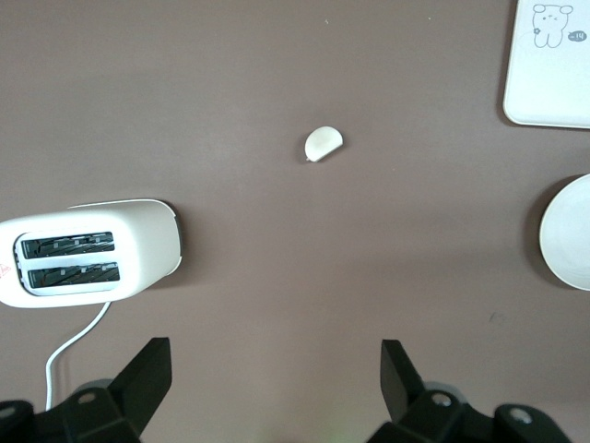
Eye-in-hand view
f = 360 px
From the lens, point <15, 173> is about 24.3 inches away.
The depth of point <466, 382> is 25.3 inches.
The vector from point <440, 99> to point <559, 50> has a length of 7.6 inches.
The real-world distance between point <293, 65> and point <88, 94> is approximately 13.7 inches.
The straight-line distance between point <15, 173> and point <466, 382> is 34.8 inches.
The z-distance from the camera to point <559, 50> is 22.0 inches.
